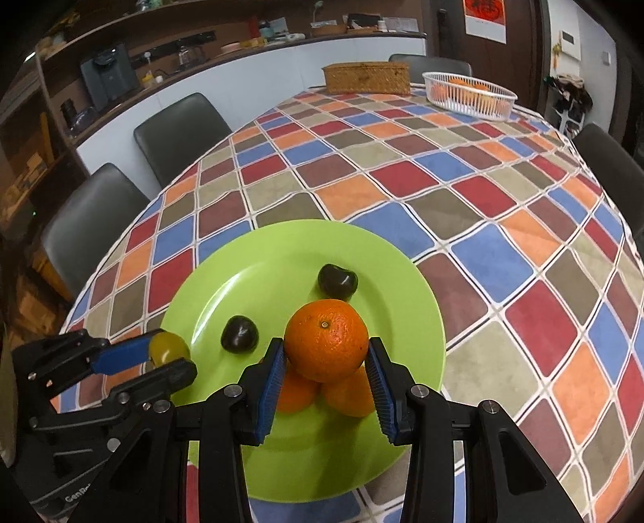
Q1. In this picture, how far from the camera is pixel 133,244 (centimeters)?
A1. Pixel 133,244 sits about 30.8 centimeters away.

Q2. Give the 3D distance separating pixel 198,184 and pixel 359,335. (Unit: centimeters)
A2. It's about 39.9 centimeters.

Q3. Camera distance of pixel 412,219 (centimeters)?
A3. The camera is 23.2 centimeters from pixel 412,219.

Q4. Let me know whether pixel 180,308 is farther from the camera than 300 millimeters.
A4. No

